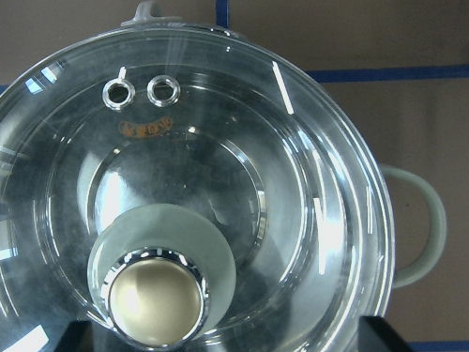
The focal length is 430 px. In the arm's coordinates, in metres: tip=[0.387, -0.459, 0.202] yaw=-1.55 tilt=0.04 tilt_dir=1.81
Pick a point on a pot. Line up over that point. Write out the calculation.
Pot: pixel (163, 187)
Where the gripper would land: (219, 290)
Error right in the picture ≈ -0.034 m
Error up in the picture ≈ 0.031 m
Picture right, in the arm's axes = (cos(yaw), sin(yaw)) = (cos(-1.55), sin(-1.55)) = (0.021, -1.000)
Picture up, in the arm's axes = (-sin(yaw), cos(yaw)) = (1.000, 0.021)
Move = error right × picture right + error up × picture up = -0.034 × (0.021, -1.000) + 0.031 × (1.000, 0.021) = (0.030, 0.035) m
New position = tip + move = (0.387, -0.459) + (0.030, 0.035) = (0.417, -0.424) m
Distance to move = √(0.030² + 0.035²) = 0.046 m
Already lined up (within 0.02 m)? 0.046 ≥ 0.02, so no
